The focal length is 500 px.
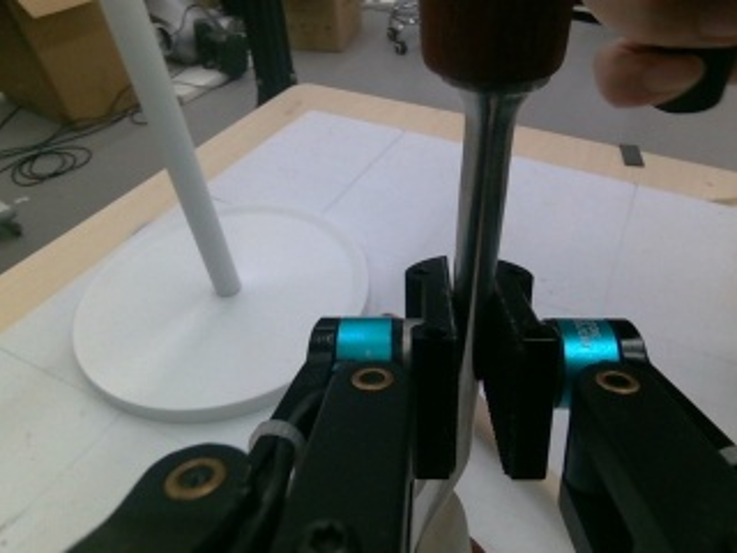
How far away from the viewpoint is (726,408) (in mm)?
292

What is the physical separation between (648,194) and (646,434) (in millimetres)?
476

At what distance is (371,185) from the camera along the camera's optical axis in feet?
1.608

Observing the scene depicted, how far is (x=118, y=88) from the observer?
201.2cm

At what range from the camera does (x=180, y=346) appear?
34.2cm

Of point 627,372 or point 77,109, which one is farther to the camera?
point 77,109

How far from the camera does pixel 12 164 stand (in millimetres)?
1794

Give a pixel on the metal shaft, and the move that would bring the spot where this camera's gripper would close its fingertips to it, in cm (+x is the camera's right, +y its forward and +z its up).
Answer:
(484,173), offset (-0.1, -3.0, 2.4)

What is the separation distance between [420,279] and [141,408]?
269 millimetres

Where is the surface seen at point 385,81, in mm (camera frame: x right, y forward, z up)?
(81, 2240, 872)

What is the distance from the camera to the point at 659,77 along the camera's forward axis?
0.469ft

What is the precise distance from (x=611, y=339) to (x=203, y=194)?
11.34 inches

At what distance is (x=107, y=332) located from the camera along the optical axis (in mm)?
354

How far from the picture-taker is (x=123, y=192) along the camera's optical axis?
165.7 centimetres

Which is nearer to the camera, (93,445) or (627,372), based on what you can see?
(627,372)

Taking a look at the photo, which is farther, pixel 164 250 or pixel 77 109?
pixel 77 109

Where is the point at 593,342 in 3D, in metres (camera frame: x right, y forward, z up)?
(0.036, 0.077, -0.011)

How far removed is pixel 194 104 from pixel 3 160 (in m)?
0.666
